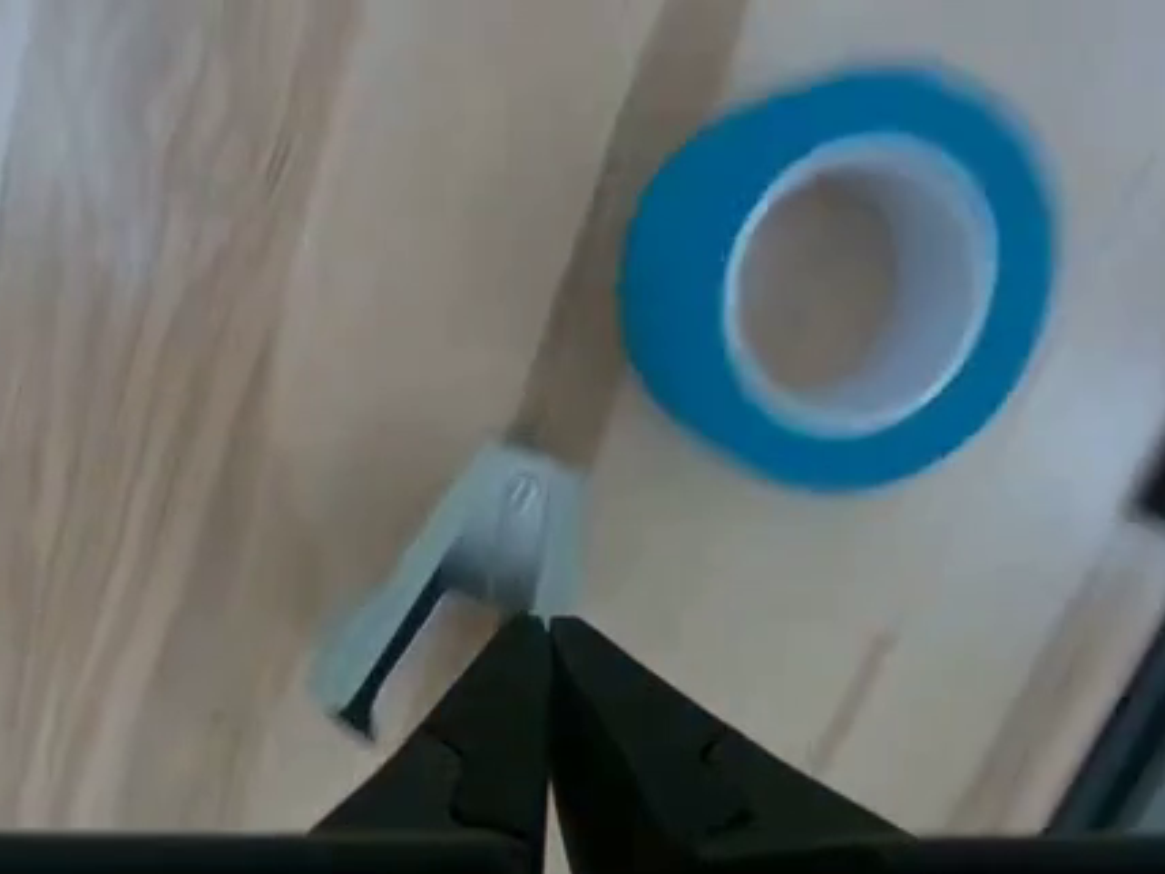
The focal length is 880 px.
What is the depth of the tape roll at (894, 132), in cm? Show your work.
Actual span ≈ 6.1 cm
Edge pixels: (782, 93), (899, 478)
Span in the image = √((899 - 782)² + (478 - 93)²) = 402 px
Distance = focal length · actual span / span in the image = 880 · 6.1 / 402 = 13.4 cm
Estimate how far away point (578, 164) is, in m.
0.14
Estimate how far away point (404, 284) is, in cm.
14.8
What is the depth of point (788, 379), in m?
0.16
